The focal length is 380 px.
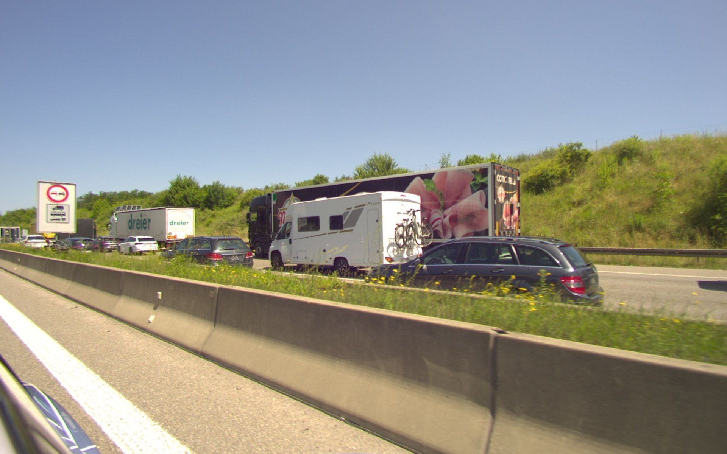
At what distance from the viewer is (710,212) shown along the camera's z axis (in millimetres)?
18541

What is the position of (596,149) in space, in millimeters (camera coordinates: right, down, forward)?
(19049, -5907, 30144)

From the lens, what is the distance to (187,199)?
2492 inches

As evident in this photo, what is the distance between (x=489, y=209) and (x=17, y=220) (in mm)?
17795

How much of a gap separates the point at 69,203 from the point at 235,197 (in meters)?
46.3

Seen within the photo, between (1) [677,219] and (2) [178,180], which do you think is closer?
(1) [677,219]

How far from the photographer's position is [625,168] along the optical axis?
26.0 meters

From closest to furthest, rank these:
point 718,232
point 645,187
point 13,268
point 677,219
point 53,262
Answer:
point 53,262
point 13,268
point 718,232
point 677,219
point 645,187

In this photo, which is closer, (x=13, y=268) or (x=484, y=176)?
(x=484, y=176)

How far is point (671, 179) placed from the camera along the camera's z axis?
2075 cm

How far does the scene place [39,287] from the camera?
10890 millimetres

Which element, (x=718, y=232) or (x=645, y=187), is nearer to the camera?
(x=718, y=232)

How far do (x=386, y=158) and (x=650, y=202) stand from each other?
19.7 metres

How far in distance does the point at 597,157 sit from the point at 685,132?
5.66m

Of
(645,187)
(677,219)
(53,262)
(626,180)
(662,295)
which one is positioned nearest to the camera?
(662,295)

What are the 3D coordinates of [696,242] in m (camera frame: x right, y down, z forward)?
(15.79, 0.78, 17.64)

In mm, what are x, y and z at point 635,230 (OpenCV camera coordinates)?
(14742, 233, 20050)

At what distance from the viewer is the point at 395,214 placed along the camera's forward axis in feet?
40.6

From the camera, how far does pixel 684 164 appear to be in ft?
75.8

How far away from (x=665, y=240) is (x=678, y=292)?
1944 cm

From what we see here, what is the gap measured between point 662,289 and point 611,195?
2444 centimetres

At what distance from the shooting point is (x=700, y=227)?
1844cm

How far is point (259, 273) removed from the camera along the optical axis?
1490 cm
